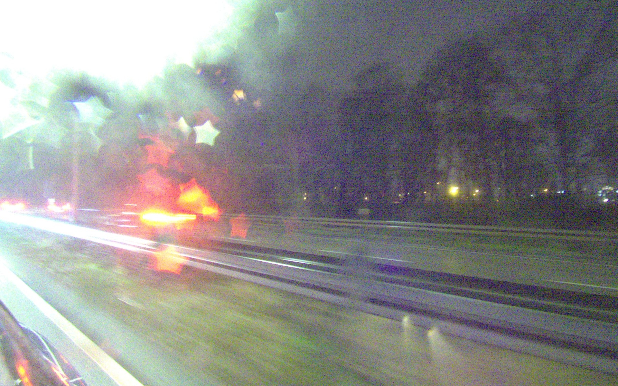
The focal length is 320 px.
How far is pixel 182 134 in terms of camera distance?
5790 cm

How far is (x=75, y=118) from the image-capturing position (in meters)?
9.58

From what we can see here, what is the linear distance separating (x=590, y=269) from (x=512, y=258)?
1710mm

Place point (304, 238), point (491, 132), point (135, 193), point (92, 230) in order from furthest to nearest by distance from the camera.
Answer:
point (135, 193)
point (491, 132)
point (304, 238)
point (92, 230)

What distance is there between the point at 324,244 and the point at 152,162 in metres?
37.0

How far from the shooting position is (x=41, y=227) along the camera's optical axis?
442 inches

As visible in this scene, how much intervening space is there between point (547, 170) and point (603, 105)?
5990 mm

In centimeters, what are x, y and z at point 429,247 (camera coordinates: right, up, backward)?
(441, -190, -1128)

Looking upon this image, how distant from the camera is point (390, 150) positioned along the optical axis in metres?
30.1

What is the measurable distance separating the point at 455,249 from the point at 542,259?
242 cm

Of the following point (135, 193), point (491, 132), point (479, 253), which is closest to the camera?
point (479, 253)

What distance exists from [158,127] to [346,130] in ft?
145

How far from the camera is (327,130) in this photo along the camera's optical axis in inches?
1164

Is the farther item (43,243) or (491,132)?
(491,132)

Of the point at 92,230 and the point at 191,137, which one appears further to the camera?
the point at 191,137

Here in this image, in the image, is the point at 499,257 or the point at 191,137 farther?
the point at 191,137

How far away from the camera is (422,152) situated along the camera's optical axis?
146 ft

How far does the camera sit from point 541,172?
24.8m

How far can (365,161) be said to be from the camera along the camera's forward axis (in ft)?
86.6

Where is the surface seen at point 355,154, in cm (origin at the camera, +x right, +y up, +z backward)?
(427, 299, -2680)

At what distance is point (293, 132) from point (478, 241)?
13.4 m

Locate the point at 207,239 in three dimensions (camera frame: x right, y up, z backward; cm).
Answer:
(-378, -180, -1249)

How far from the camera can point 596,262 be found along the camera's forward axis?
8642 millimetres
